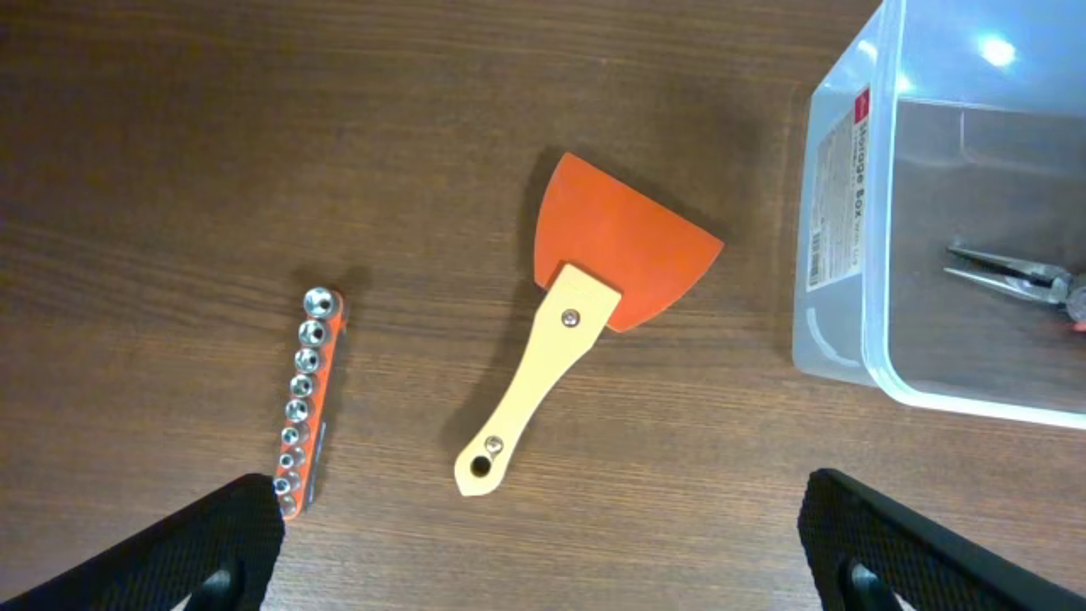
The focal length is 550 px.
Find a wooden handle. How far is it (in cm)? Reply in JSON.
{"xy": [579, 306], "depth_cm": 28.5}
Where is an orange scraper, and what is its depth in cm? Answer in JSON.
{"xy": [623, 255], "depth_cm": 29.1}
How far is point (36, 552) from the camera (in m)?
0.29
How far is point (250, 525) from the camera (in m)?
0.09
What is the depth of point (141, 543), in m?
0.07
